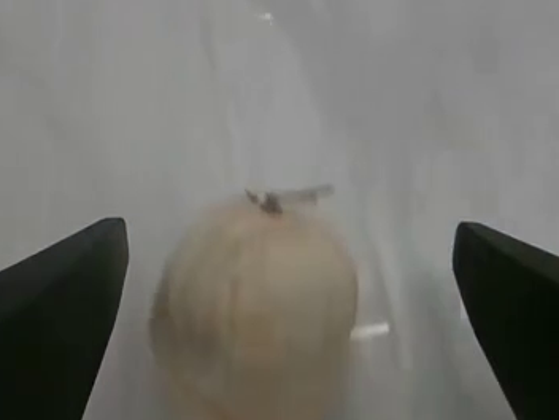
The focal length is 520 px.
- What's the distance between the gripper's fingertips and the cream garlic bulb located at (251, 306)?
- 2.5 cm
